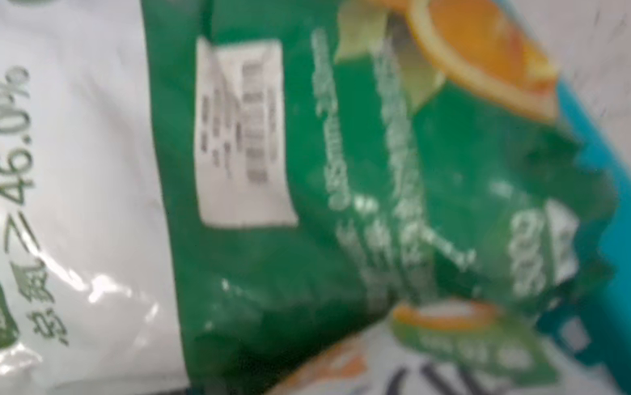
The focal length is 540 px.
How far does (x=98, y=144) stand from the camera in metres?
0.104

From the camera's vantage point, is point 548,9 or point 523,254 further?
point 548,9

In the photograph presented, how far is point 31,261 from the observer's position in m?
0.097

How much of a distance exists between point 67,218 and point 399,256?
6.6 centimetres

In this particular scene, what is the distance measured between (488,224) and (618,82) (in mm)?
189

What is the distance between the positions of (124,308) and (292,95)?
0.055 meters

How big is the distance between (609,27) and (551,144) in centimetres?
18.6

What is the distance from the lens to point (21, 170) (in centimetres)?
9.8

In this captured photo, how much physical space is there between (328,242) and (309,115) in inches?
1.02

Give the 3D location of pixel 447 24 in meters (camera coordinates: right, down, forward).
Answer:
(0.025, -0.034, 0.140)

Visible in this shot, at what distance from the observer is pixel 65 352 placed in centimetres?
10.1

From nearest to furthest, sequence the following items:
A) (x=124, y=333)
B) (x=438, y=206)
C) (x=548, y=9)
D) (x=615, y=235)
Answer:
(x=124, y=333) < (x=438, y=206) < (x=615, y=235) < (x=548, y=9)

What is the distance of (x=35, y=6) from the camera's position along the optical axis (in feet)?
0.374

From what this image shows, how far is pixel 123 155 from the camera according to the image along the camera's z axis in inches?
4.14

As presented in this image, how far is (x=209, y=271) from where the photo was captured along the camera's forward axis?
0.346ft

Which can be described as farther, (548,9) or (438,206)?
(548,9)

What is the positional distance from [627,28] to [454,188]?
20.8cm

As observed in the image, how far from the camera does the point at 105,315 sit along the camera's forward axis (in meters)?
0.100

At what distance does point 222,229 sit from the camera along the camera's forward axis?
0.356ft

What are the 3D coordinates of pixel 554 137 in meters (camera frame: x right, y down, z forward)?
(0.045, -0.011, 0.137)

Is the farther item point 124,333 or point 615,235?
point 615,235

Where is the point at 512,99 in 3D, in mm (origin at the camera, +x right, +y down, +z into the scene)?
(37, -18, 136)

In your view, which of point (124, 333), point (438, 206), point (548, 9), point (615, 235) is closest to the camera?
point (124, 333)
